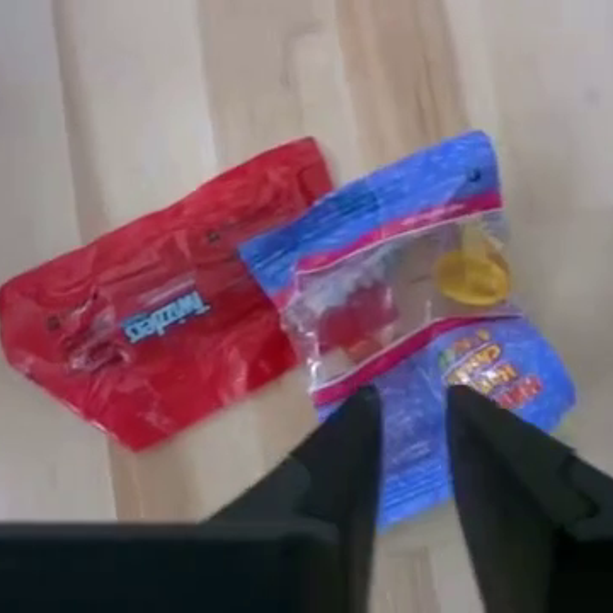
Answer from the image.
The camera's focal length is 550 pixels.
Question: Looking at a transparency of this image from its reverse side, is the red packet at x=142, y=331 to the right or left?
a. left
b. right
Answer: b

Question: Which direction, left or right, is a sideways-moving arm going if it passes over the red packet at x=142, y=331 before the blue candy packet at x=383, y=271?
a. left
b. right
Answer: b

